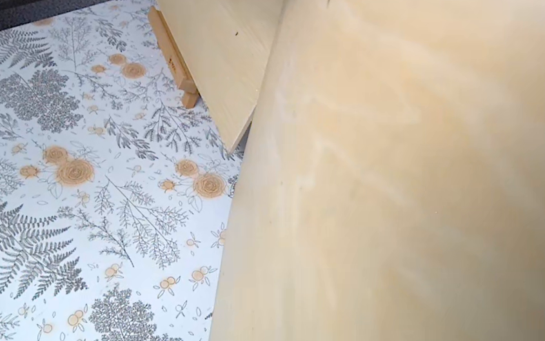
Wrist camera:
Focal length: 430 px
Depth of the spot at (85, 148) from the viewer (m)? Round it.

0.57

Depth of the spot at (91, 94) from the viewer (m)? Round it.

0.65

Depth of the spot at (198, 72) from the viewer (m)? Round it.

0.63

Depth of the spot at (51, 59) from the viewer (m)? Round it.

0.69

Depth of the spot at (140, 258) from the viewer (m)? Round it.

0.47

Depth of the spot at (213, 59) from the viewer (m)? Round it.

0.62

